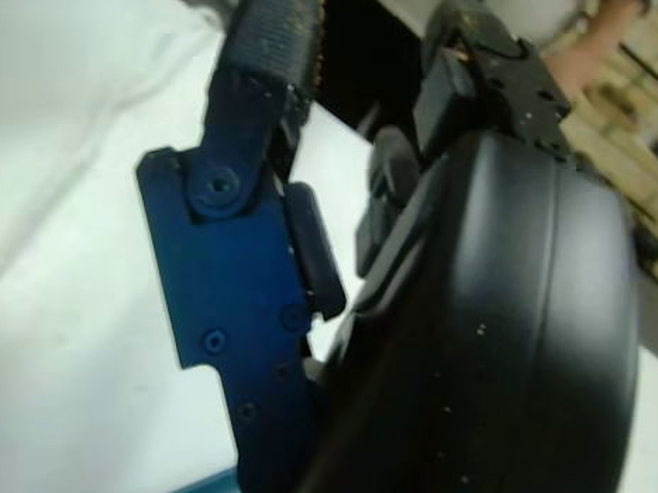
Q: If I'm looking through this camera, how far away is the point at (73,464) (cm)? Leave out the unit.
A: 18.1
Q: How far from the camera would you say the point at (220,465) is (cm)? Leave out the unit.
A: 20.8
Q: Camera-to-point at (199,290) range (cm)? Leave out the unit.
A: 6.8
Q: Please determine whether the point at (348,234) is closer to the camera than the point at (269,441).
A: No.
